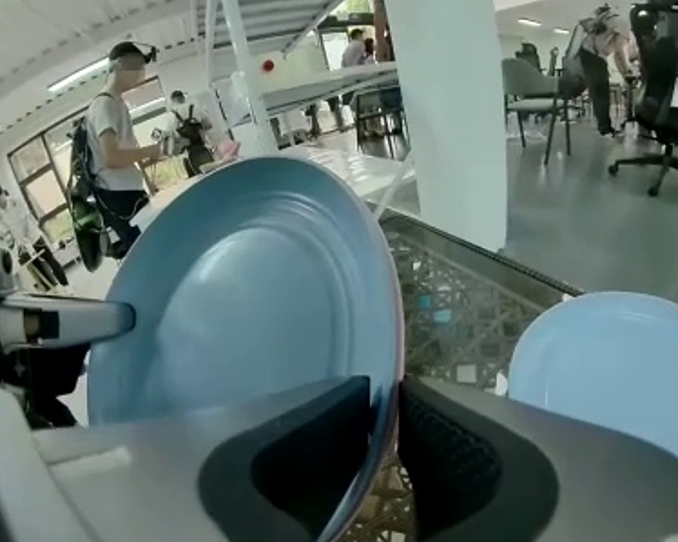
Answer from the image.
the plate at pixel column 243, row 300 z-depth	7.0 inches
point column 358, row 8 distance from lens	165.1 inches
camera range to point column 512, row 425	2.4 inches
